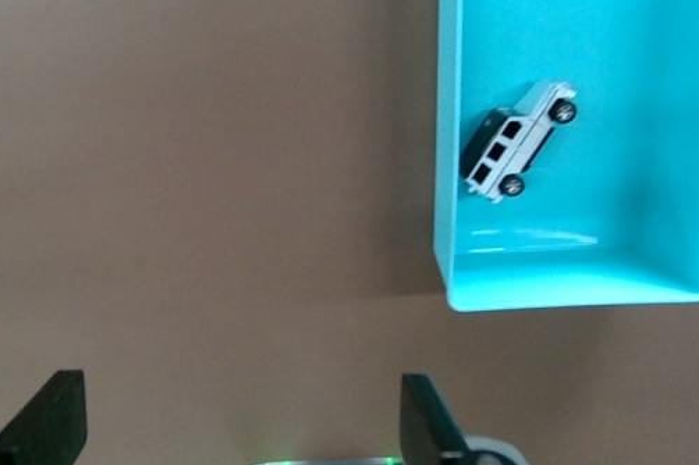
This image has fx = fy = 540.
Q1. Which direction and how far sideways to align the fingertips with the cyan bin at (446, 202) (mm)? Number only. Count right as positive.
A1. 170

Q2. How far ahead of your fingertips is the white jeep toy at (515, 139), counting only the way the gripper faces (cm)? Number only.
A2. 35.0

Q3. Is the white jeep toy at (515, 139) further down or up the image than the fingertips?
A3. up

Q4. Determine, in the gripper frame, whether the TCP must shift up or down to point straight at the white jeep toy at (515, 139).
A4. up

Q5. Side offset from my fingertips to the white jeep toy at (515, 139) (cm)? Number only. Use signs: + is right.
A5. 23.3

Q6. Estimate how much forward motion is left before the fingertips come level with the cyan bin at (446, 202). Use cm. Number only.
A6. 35.2

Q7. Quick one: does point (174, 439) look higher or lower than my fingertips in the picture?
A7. lower

